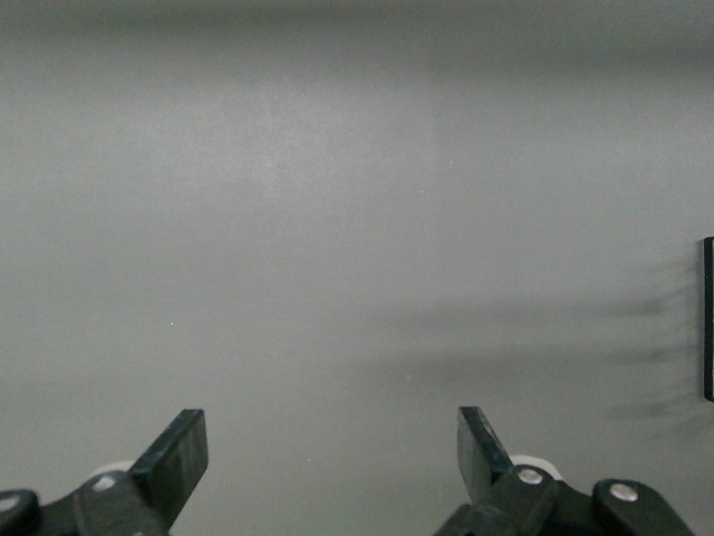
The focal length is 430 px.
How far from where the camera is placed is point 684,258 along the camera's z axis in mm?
563

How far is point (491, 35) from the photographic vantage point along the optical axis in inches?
20.70

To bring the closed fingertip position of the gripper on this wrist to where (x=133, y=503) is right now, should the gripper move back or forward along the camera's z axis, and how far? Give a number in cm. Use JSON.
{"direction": "back", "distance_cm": 6.9}

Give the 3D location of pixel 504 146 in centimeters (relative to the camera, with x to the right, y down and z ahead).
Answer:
(18.2, -15.9, 54.5)

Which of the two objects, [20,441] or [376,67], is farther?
[20,441]

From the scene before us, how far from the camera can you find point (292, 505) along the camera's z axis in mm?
613

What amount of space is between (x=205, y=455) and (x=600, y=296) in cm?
56.1

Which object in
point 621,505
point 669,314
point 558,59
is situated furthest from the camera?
point 669,314

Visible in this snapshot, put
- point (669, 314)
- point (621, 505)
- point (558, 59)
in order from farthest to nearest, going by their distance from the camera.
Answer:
1. point (669, 314)
2. point (558, 59)
3. point (621, 505)

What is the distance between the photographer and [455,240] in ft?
1.843

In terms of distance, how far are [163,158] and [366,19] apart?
0.307m

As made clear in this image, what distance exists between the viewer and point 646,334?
1.893ft

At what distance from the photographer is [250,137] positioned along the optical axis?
0.545 metres

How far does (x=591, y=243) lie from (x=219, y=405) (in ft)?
1.789

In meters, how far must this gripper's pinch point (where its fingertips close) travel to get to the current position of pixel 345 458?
0.482

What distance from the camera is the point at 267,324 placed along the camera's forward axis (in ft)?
1.900

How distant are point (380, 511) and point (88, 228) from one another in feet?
1.829

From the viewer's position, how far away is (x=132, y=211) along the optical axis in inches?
22.01

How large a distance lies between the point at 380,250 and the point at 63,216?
1.372 ft

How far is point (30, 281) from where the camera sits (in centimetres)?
57.3

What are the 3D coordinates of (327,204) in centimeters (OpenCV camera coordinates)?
(-4.2, -8.7, 55.6)

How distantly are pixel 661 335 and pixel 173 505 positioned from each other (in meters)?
0.644

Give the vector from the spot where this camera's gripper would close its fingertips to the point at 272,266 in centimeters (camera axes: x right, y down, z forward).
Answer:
(-10.5, -7.1, 40.4)

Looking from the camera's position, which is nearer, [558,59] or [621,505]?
[621,505]

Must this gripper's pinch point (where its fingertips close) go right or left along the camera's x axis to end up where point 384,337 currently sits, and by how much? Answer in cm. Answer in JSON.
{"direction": "right", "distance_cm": 4.2}

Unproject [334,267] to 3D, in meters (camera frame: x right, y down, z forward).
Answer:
(-0.034, -0.007, 0.568)
